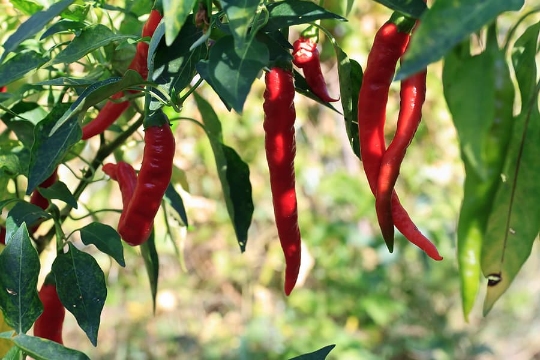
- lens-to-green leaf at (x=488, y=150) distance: 15.7 in
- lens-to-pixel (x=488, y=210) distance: 16.4 in
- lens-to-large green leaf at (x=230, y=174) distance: 23.0 in
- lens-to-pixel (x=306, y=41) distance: 21.5 in
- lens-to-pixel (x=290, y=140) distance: 20.4 in
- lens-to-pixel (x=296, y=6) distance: 18.0 in
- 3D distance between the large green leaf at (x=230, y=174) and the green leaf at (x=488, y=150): 8.6 in
